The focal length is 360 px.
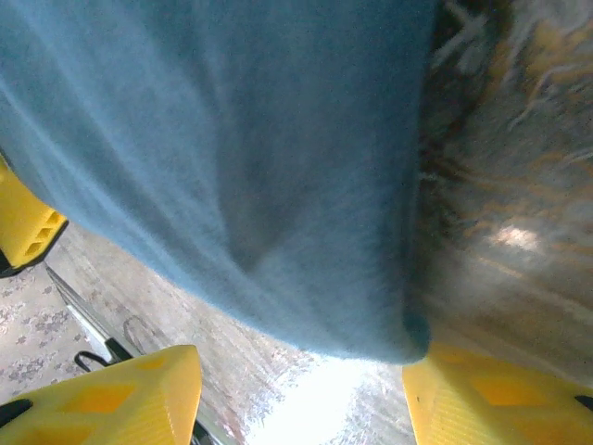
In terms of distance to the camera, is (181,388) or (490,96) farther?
(181,388)

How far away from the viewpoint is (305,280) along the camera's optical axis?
0.277ft

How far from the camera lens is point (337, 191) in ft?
0.223

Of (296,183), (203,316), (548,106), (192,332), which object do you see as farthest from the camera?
(192,332)

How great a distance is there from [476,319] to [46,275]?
0.670 meters

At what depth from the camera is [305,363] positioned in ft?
0.448

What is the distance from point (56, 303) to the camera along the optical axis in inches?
23.59

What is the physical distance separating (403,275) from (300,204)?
0.027 m

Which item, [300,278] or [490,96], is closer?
[490,96]

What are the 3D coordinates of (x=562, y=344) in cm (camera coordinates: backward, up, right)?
(-6.5, -2.2, 4.8)

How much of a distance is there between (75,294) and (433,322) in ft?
1.711

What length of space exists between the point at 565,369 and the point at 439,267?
0.029 meters

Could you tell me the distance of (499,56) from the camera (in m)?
0.051

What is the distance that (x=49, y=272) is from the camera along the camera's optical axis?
557 millimetres

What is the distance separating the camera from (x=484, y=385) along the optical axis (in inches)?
2.79

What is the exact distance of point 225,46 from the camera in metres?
0.062

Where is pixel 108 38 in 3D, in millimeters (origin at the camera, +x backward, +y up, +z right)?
(-76, 39, -40)

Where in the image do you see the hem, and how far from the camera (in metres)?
[326,349], 0.098 metres
